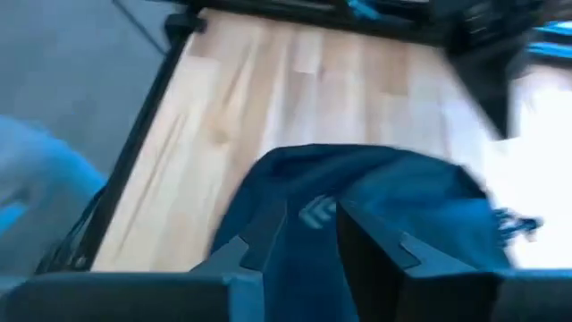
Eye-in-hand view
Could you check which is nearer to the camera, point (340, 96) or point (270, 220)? Point (270, 220)
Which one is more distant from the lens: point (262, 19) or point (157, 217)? Point (262, 19)
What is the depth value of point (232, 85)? 372 millimeters
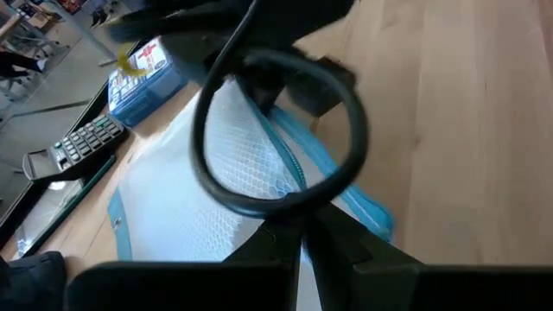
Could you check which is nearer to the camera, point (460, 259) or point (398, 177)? Point (460, 259)
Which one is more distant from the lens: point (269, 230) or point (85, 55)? Point (85, 55)
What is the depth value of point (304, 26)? 143 millimeters
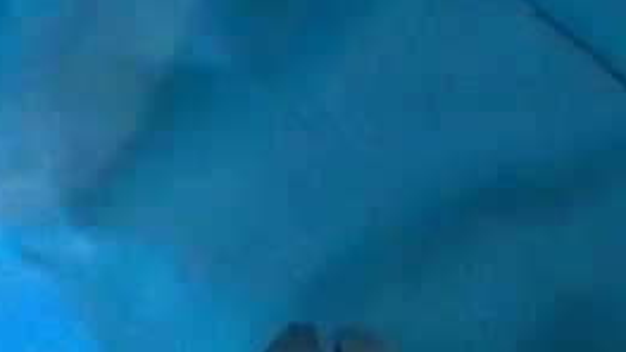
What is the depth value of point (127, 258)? 191 millimeters
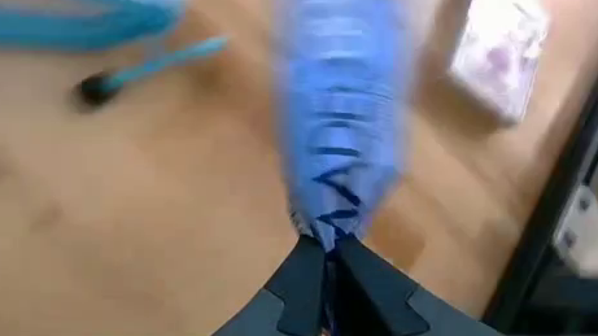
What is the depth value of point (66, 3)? 198 millimeters
